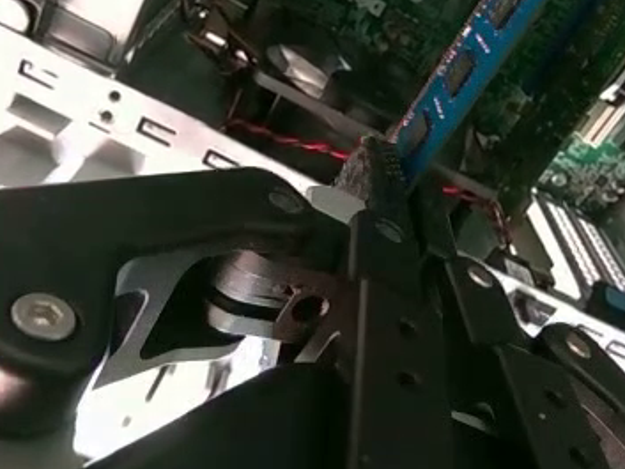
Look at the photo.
Prompt: Is the spot at pixel (167,39) in front of the spot at pixel (73,222), as seen from the camera? True or false?
Response: false

Prompt: Distance, the spot at pixel (20,154) to the spot at pixel (73,222)? Measure in centimetres.
Response: I'd say 34.0 cm.

Prompt: Checking: how far is the spot at pixel (402,275) from my camera right now? Measure in centimetres.
Response: It's about 11.7 cm away.

Prompt: What's the 3D distance the spot at pixel (167,39) to the spot at pixel (71,257)? Measure in centimetres.
Response: ~20.3 cm

Prompt: If I'm looking through this camera, how far away is the spot at pixel (98,239)? Measure in centimetres.
Response: The spot at pixel (98,239) sits about 9.1 cm away.

Prompt: which of the spot at pixel (156,324) and the spot at pixel (20,154) does the camera see from farther away
Response: I think the spot at pixel (20,154).

Prompt: How far into the scene is the spot at pixel (71,257), counting from the camera? Measure in centimetres.
Response: The spot at pixel (71,257) sits about 8.6 cm away.

